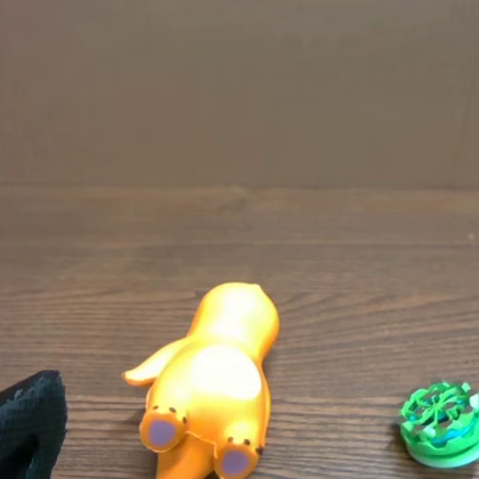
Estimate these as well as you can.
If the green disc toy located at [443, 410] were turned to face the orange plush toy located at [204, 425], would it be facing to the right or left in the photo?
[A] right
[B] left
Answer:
[B] left
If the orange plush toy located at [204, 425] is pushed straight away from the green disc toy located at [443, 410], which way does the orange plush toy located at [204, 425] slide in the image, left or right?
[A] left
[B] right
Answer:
[A] left
